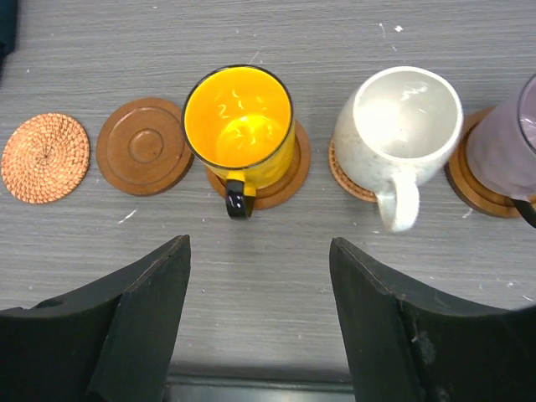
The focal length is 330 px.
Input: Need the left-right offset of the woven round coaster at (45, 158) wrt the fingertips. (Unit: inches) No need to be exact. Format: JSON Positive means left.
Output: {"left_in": 10}
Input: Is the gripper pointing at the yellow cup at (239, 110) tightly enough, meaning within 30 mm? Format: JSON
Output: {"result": false}
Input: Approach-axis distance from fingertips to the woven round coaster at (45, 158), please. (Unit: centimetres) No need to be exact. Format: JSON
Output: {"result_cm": 19}
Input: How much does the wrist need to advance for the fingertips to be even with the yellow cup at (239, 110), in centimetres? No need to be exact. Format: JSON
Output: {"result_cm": 19}
